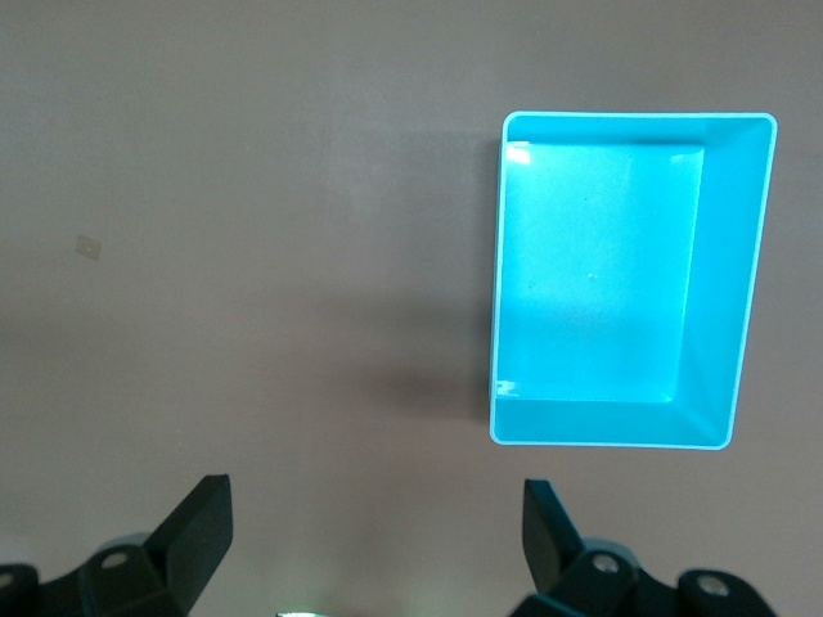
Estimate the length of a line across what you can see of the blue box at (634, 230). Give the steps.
Physical span ≈ 31.6 cm
Endpoints: (624, 445), (640, 113)
Span in the image = √((640 − 624)² + (445 − 113)²) = 332 px
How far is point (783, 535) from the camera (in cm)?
60.9
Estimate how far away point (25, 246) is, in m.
0.586
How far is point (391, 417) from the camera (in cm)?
60.5
